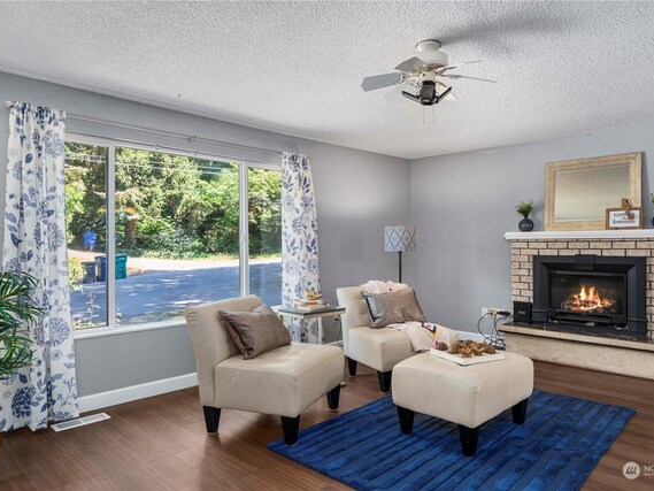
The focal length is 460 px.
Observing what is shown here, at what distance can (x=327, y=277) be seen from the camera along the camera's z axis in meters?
5.50

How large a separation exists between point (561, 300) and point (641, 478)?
2.90 m

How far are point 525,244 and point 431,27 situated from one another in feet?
11.6

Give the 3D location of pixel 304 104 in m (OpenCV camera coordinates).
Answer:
(-0.20, -1.22, 4.00)

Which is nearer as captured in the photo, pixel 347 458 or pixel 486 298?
pixel 347 458

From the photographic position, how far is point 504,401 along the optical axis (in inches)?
115

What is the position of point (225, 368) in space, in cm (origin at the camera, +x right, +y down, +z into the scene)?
(-68, 83, 314)

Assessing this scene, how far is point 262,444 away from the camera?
9.78 ft

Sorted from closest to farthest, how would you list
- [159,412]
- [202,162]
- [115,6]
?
[115,6]
[159,412]
[202,162]

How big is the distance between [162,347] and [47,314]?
1.00 meters

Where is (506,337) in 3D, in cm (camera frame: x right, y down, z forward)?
(202, 104, 515)

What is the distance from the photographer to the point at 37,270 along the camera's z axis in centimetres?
335

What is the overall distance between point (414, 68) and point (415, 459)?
231 centimetres

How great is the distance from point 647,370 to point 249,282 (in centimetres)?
393

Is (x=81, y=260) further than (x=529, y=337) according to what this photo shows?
No

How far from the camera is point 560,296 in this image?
203 inches

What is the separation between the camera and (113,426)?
11.0ft

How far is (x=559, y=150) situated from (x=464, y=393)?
3659 millimetres

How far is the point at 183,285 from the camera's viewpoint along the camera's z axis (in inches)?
174

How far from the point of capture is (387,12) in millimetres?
2390

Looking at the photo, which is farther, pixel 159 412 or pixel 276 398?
pixel 159 412

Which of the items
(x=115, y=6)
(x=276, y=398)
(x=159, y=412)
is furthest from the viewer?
(x=159, y=412)

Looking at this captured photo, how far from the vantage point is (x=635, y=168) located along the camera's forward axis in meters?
4.63
